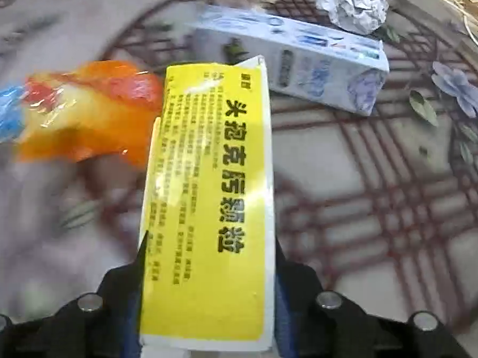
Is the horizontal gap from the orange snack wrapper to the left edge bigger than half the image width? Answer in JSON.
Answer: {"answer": "no"}
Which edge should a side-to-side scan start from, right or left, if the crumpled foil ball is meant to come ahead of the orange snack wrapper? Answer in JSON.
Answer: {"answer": "right"}
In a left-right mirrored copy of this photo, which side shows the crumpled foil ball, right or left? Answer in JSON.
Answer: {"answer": "left"}
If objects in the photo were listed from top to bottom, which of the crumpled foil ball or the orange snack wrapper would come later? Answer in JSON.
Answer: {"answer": "the orange snack wrapper"}
